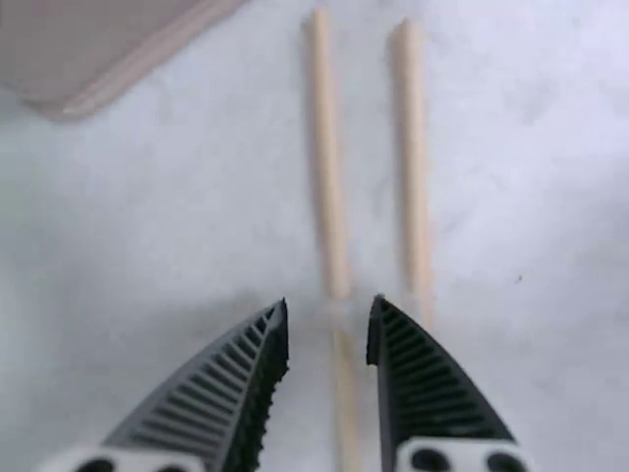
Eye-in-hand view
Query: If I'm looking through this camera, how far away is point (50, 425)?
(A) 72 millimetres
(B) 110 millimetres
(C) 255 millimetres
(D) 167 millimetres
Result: (D)
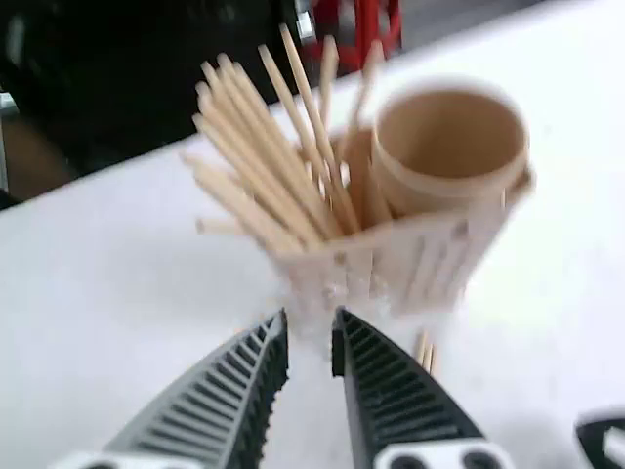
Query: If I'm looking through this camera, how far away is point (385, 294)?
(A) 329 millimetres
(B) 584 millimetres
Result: (A)
